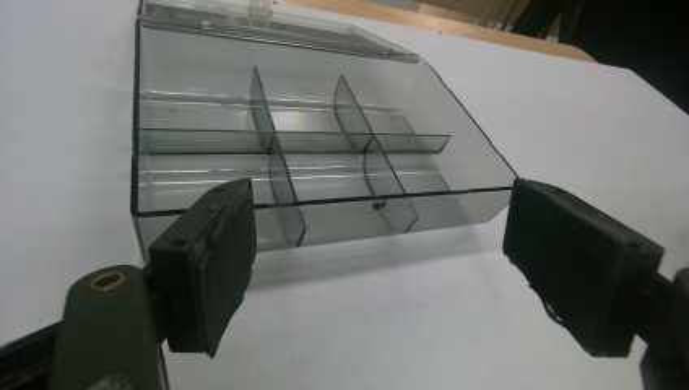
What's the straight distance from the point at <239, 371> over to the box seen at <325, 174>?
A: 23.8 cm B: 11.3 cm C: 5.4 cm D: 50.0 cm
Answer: B
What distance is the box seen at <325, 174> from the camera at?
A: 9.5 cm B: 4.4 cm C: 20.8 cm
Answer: C
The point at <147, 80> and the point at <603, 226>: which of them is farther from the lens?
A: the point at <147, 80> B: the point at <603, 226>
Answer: A
